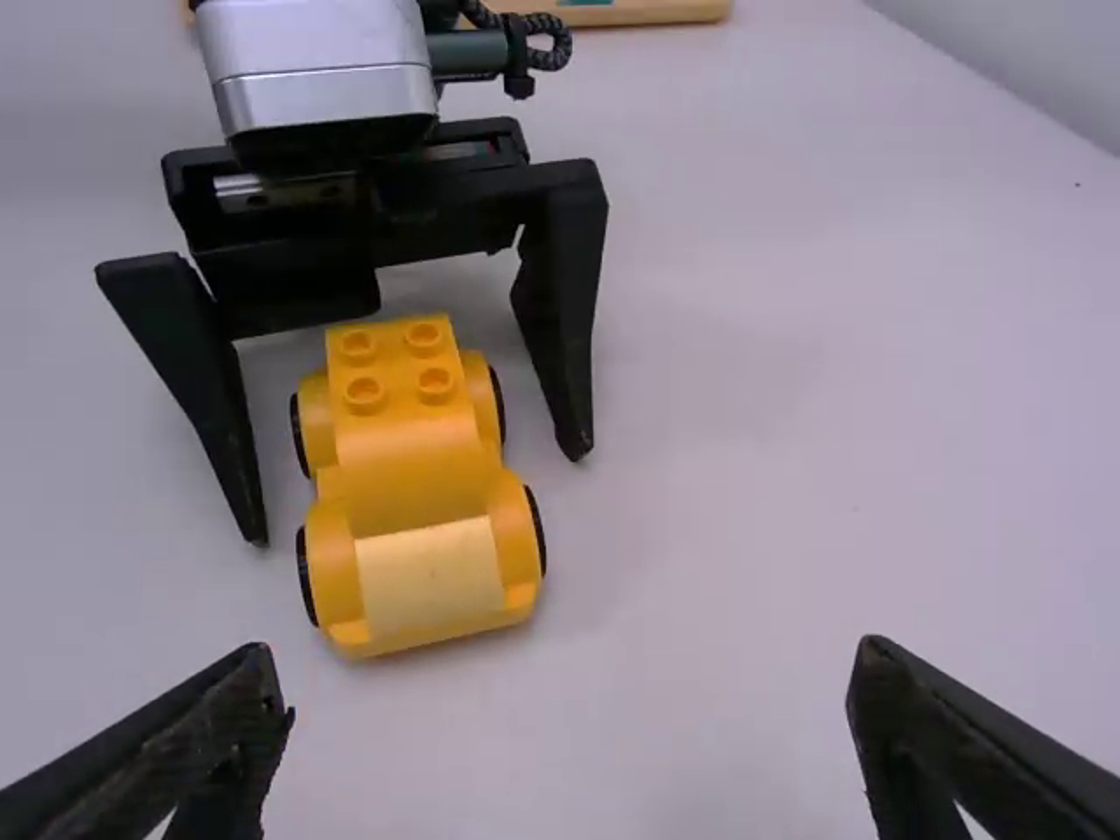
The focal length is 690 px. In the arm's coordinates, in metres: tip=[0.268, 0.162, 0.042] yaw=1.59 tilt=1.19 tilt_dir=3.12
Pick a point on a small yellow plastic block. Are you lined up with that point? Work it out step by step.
Small yellow plastic block: at (422, 541)
Going straight down, the gripper lands at: (537, 822)
Error right in the picture ≈ -0.029 m
Error up in the picture ≈ 0.049 m
Picture right, in the arm's axes = (cos(yaw), sin(yaw)) = (cos(1.59), sin(1.59)) = (-0.019, 1.000)
Picture up, in the arm's axes = (-sin(yaw), cos(yaw)) = (-1.000, -0.019)
Move = error right × picture right + error up × picture up = -0.029 × (-0.019, 1.000) + 0.049 × (-1.000, -0.019) = (-0.048, -0.030) m
Target = tip + move = (0.268, 0.162) + (-0.048, -0.030) = (0.220, 0.132) m
Distance to move = √((-0.048)² + (-0.030)²) = 0.057 m
Lined up (within 0.02 m)? 0.057 ≥ 0.02, so no
